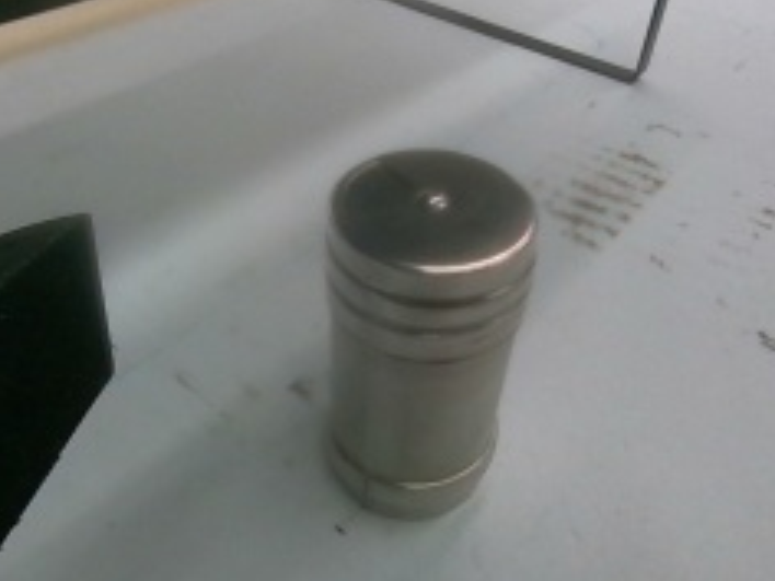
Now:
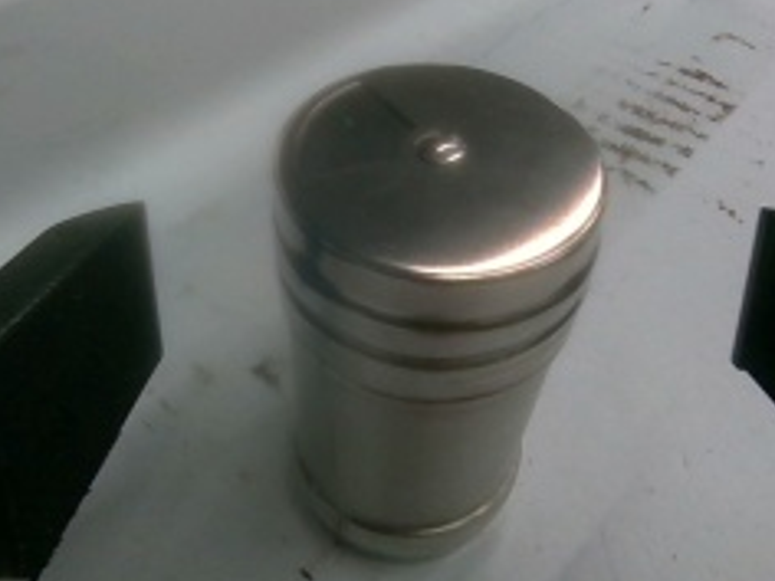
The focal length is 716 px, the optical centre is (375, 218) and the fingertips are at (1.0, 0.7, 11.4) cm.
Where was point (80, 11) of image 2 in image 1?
[127, 116]
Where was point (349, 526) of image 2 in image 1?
[373, 486]
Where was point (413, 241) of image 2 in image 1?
[418, 252]
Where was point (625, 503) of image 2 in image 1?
[580, 475]
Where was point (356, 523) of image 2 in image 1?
[378, 481]
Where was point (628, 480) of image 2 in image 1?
[582, 459]
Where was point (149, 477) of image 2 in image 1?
[214, 466]
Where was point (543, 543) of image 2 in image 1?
[519, 504]
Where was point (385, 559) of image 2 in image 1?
[399, 517]
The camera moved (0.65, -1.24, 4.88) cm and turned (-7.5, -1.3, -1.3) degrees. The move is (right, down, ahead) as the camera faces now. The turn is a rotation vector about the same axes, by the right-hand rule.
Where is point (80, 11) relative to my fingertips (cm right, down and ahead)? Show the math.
Same point in image 1: (127, 116)
Lens distortion: small
Without the rotation = (127, 116) rotated by (7.5, 1.3, 1.3) degrees = (142, 14)
Disparity in x = 142 − 80 = 62 px
Pixels from centre = 142 − 375 = -233 px
Depth = (focal length × move right − pixels from centre × move ahead) / disparity = (716 × 0.65 − (-233) × 4.88) / 62 = (465.4 − (-1137.04)) / 62 = 1602.44 / 62 = 25.8 cm
Right of the camera = (x − centre x) × depth / focal length = (80 − 375) × 25.8 / 716 = -10.6 cm
Down from the camera = (y − centre y) × depth / focal length = (11 − 218) × 25.8 / 716 = -7.5 cm
Offset = (right, down, depth) − fingertips = (-10.6, -7.5, 25.8) − (1.0, 0.7, 11.4) = (-11.6, -8.2, 14.4) cm
Between the fingers? no
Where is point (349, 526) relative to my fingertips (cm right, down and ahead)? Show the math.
Same point in image 1: (373, 486)
Lens distortion: small
Without the rotation = (373, 486) rotated by (7.5, 1.3, 1.3) degrees = (384, 384)
Disparity in y = 384 − 526 = -142 px
Pixels from centre = 384 − 218 = 166 px
Depth = (focal length × move down − pixels from centre × move ahead) / disparity = (716 × (-1.24) − 166 × 4.88) / (-142) = (-887.84 − 810.08) / (-142) = -1697.92 / (-142) = 12.0 cm
Right of the camera = (x − centre x) × depth / focal length = (349 − 375) × 12.0 / 716 = -0.4 cm
Down from the camera = (y − centre y) × depth / focal length = (526 − 218) × 12.0 / 716 = 5.2 cm
Offset = (right, down, depth) − fingertips = (-0.4, 5.2, 12.0) − (1.0, 0.7, 11.4) = (-1.4, 4.5, 0.6) cm
Between the fingers? no
